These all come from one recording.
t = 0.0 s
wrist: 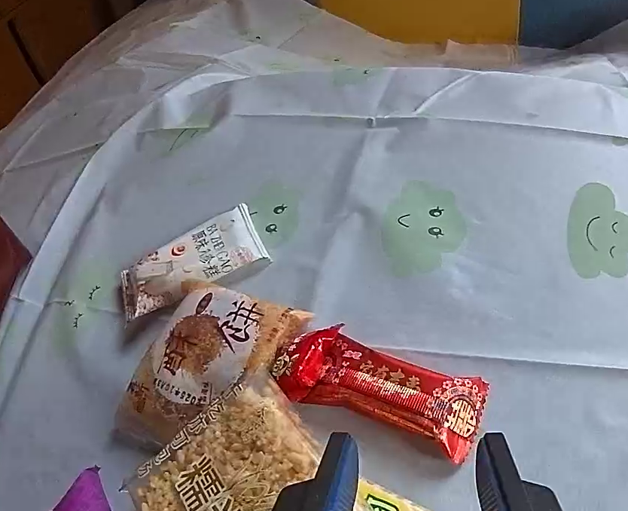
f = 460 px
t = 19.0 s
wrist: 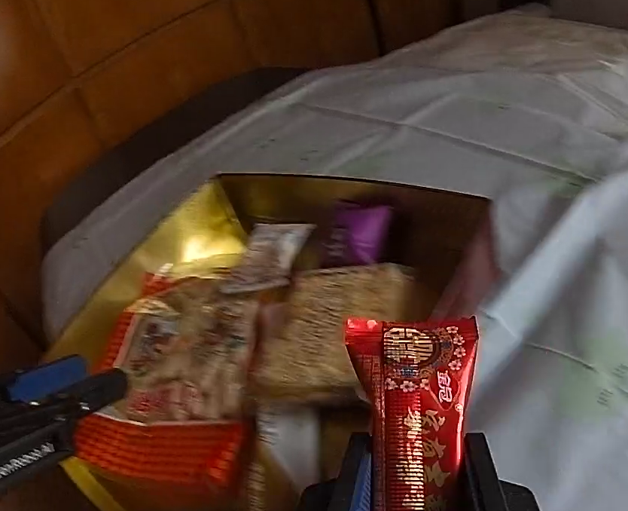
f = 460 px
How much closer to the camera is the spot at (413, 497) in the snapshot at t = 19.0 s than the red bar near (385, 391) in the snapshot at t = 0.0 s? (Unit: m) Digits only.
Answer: 0.075
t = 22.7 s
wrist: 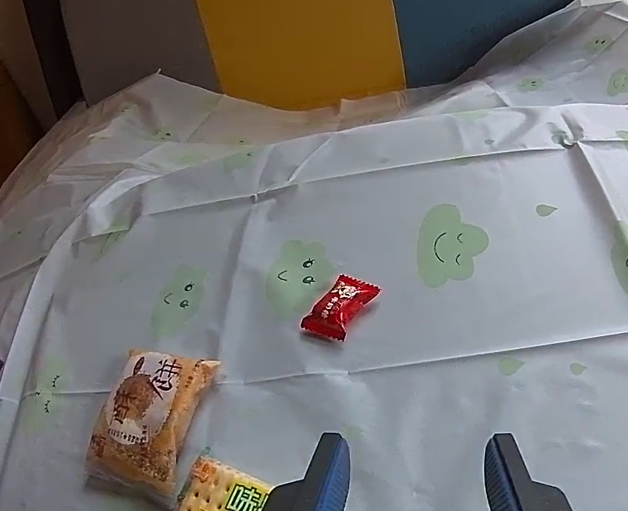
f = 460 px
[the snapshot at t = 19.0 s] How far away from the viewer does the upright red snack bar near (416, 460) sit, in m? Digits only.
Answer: 0.103
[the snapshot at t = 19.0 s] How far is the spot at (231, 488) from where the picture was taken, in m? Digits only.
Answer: 0.230
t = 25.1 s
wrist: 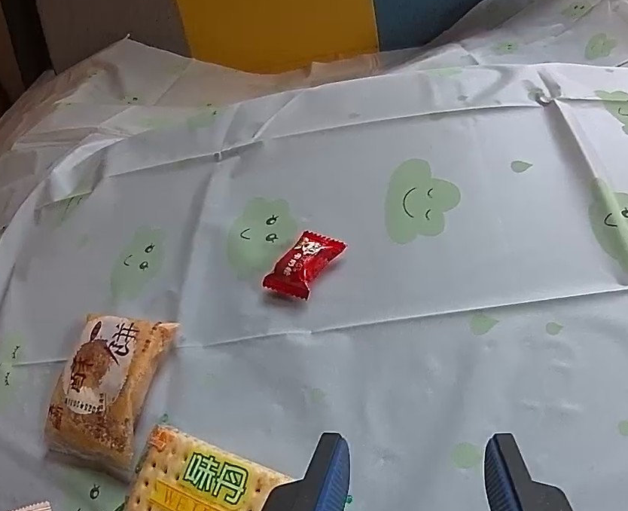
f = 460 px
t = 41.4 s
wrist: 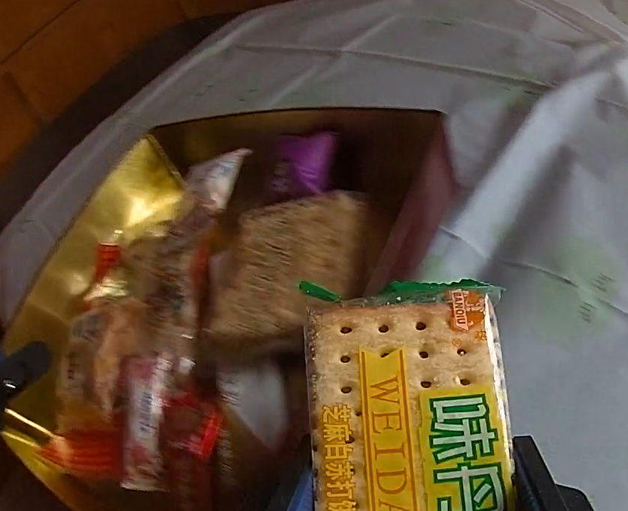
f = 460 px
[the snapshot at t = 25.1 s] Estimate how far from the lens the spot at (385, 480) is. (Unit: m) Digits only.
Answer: 0.174
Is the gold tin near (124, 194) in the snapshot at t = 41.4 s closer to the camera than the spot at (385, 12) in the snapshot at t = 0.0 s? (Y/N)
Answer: Y
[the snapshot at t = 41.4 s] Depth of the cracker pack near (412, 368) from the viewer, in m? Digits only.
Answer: 0.104
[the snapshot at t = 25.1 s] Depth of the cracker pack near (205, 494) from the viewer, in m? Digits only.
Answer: 0.174
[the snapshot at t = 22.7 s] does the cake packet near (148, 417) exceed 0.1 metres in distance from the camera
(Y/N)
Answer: Y
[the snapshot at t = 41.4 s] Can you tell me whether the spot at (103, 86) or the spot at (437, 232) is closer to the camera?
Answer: spot at (437, 232)
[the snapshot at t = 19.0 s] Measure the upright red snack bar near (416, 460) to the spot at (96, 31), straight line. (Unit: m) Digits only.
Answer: 1.004
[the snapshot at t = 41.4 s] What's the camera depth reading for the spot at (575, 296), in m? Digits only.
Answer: 0.207
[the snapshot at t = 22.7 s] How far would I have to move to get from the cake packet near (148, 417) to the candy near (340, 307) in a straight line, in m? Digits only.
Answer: 0.127
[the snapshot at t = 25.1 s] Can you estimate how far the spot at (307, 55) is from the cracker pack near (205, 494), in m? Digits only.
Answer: 0.835
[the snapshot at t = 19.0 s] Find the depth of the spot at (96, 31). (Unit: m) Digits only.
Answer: 0.806
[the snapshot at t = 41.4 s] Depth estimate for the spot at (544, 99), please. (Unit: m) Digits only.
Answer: 0.291
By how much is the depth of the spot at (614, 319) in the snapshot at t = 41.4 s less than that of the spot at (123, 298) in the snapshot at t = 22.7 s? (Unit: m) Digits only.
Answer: 0.155
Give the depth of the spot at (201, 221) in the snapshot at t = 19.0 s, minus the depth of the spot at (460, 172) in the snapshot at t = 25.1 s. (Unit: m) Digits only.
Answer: 0.158
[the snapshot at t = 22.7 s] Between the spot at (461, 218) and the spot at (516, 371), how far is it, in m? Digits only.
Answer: 0.117
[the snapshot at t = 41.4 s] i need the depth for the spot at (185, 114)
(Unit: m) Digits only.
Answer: 0.509
